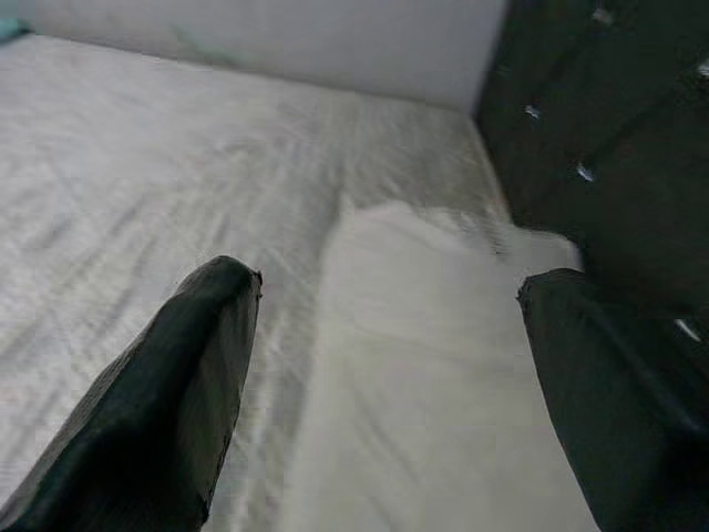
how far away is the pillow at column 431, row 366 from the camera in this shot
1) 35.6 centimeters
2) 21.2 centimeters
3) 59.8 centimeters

1)

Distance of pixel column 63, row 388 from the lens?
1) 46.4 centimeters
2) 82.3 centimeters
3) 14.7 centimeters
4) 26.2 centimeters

1)

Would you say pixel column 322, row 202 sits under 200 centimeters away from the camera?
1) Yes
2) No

1)

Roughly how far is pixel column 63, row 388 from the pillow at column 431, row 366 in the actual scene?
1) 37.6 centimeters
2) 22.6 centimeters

1)

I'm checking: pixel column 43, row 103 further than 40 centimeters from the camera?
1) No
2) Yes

2)

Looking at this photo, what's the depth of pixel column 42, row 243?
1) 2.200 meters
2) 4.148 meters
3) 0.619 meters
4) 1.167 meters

3)

